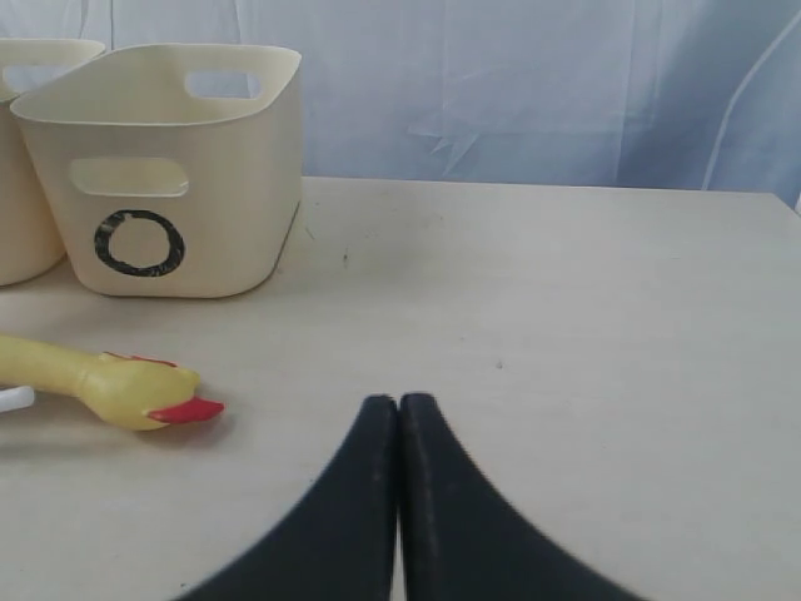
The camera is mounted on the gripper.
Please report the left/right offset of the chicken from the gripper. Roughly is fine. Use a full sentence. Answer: The left-right offset of the chicken with respect to the end effector is 14 centimeters left.
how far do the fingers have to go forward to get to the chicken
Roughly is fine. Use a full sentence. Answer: The gripper's remaining advance to be level with the chicken is 20 centimeters.
